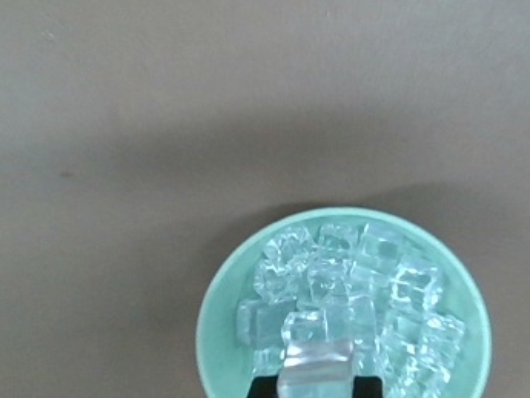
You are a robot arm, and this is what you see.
Is the ice located at column 418, row 281's width under 1 cm? Answer yes or no.
No
Measure the straight-line distance from the pale green bowl located at column 223, row 358 to the ice located at column 418, row 281. Report lengths in cm.
In the real scene, the pale green bowl located at column 223, row 358 and the ice located at column 418, row 281 are separated by 10.1 cm, point to point.
Guess how far the pale green bowl is from the lens. Report lengths in cm.
From the viewpoint of this photo, the pale green bowl is 28.7 cm away.
